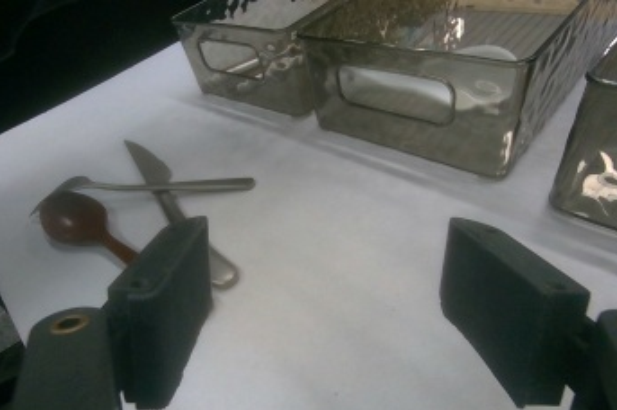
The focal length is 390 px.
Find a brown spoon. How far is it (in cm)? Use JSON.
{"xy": [72, 214], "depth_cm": 28.5}
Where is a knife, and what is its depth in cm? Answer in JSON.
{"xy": [155, 171], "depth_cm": 32.8}
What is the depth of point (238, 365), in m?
0.193
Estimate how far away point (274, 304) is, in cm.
21.3
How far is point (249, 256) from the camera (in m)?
0.241
